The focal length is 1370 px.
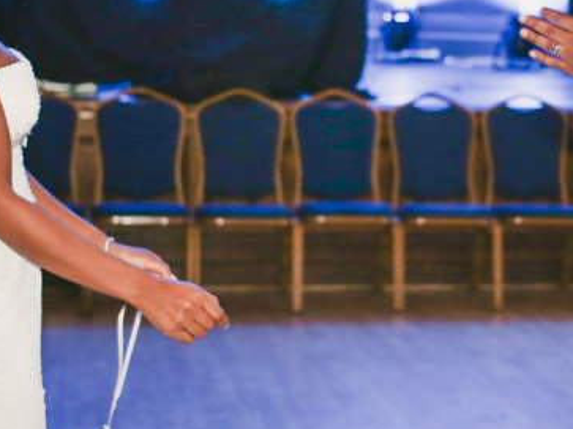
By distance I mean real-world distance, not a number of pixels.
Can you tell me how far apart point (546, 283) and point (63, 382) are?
263 cm

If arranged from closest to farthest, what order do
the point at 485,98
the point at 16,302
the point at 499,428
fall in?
the point at 16,302, the point at 499,428, the point at 485,98

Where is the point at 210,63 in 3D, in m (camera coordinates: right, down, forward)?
(-0.38, -0.76, 6.94)

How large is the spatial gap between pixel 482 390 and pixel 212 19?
9.24 feet

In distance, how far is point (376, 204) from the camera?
20.4 ft

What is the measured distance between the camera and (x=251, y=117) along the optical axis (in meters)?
6.29

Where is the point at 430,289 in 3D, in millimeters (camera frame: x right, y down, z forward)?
(695, 362, 6623)

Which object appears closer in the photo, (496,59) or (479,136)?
(479,136)

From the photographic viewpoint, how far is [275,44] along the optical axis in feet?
23.0

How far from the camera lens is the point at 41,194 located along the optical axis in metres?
2.35

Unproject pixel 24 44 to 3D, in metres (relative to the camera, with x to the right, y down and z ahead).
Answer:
(-1.30, -0.85, 6.92)

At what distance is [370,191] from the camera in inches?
249

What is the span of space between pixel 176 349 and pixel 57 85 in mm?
1985

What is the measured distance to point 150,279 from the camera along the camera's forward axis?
1.97m

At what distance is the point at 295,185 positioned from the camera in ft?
21.5

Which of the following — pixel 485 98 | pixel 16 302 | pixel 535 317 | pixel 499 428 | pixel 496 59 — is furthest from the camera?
pixel 496 59

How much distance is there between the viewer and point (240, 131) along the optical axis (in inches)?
248

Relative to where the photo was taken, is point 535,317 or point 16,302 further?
point 535,317

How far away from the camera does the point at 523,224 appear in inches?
245

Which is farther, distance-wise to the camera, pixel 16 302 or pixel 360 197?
pixel 360 197

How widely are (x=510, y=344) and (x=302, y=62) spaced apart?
214 centimetres

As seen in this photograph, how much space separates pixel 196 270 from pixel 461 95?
2.60 metres

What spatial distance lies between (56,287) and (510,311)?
209 centimetres
